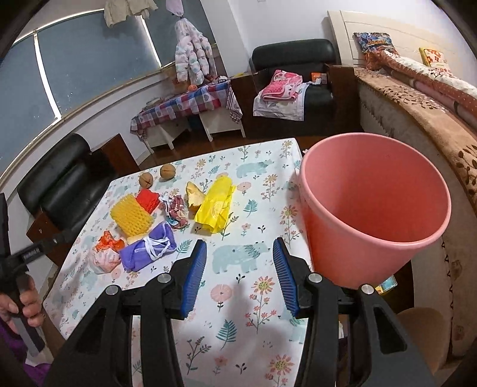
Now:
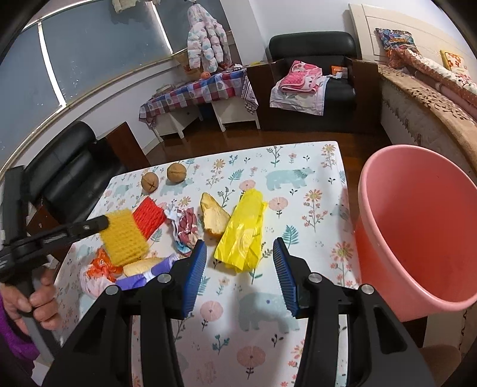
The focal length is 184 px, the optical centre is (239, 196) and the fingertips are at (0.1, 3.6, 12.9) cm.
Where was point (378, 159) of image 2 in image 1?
[322, 145]
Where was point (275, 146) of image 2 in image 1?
[244, 146]
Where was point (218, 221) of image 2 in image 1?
[198, 201]
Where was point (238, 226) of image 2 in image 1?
[211, 199]
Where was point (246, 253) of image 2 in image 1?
[217, 217]
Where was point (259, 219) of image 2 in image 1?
[228, 197]
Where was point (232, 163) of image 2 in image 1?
[211, 162]
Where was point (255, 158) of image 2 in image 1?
[229, 156]
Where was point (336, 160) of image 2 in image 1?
[292, 152]
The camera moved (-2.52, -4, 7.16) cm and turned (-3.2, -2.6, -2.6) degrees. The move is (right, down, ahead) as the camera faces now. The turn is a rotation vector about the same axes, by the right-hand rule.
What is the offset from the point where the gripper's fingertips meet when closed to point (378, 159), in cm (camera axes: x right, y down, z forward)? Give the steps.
Same point in image 1: (322, 145)
Lens distortion: too large to triangulate
Depth: about 17.2 cm
Right of the camera: about 16.8 cm
Down from the camera: about -4.5 cm
From the fingertips = (right, down, depth) - fingertips = (16.8, -4.5, 17.2) - (0.1, 3.6, 12.9) = (16.7, -8.1, 4.3) cm
Between the fingers? no
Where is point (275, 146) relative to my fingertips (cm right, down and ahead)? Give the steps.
Same point in image 1: (244, 146)
Lens distortion: too large to triangulate
Depth: about 28.1 cm
Right of the camera: about 5.7 cm
Down from the camera: about -7.9 cm
From the fingertips = (right, down, depth) - fingertips = (5.7, -7.9, 28.1) - (0.1, 3.6, 12.9) = (5.6, -11.5, 15.2) cm
Between the fingers? no
